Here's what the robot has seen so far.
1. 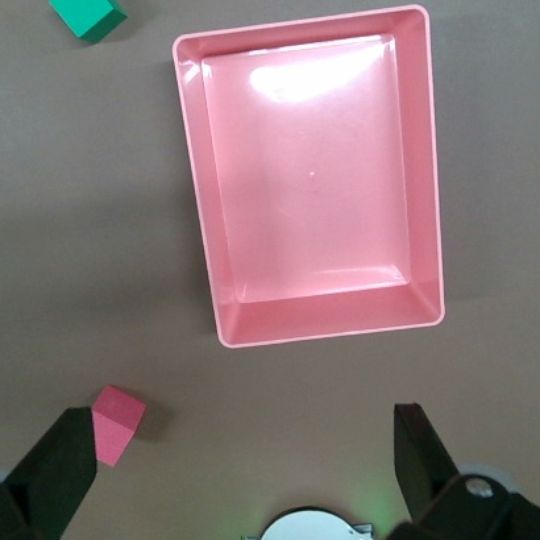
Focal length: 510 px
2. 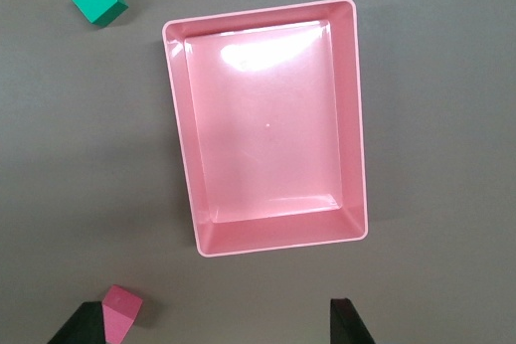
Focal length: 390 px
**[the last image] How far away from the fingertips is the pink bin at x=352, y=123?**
420 millimetres

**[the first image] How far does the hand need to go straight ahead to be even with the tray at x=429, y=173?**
355 millimetres

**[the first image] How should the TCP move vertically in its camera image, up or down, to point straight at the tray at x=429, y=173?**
up

